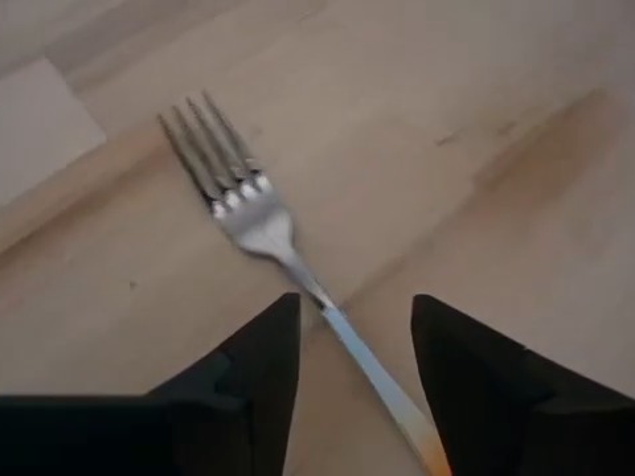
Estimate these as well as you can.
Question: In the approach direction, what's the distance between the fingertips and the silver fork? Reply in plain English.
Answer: Something like 5.1 cm.

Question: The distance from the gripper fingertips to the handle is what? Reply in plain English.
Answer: I'd put it at 5.2 cm.

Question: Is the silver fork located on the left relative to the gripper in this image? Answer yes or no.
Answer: yes

